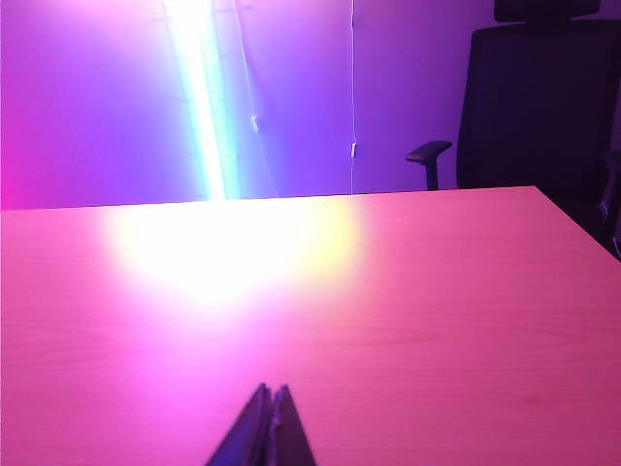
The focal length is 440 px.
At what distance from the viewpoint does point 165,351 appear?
1.289 ft

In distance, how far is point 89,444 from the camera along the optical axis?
306 millimetres

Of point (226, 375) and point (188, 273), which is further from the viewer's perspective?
point (188, 273)

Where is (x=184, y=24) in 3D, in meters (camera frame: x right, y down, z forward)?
(-0.524, -0.826, 1.772)

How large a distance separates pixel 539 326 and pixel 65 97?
6.962 feet

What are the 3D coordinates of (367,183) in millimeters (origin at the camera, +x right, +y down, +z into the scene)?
(227, -216, 1956)

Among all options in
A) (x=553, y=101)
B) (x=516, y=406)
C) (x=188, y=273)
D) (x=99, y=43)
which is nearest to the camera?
(x=516, y=406)

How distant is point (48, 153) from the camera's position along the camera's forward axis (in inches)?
80.97

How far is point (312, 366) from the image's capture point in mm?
361

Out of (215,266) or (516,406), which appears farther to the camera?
(215,266)

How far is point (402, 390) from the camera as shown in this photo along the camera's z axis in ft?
1.079

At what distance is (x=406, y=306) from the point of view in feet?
1.405

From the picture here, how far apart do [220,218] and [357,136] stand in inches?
51.21

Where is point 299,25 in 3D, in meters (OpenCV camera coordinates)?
(-0.066, -0.806, 1.735)

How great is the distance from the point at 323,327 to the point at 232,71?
1648 millimetres

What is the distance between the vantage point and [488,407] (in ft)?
1.014

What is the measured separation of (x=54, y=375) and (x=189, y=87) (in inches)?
66.55

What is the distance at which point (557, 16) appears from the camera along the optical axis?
1.411 metres

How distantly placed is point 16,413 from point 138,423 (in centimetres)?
10.3

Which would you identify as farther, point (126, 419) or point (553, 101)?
point (553, 101)

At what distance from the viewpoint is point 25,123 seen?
2005mm

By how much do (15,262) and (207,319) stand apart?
337 mm

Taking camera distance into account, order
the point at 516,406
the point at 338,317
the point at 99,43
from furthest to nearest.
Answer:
1. the point at 99,43
2. the point at 338,317
3. the point at 516,406
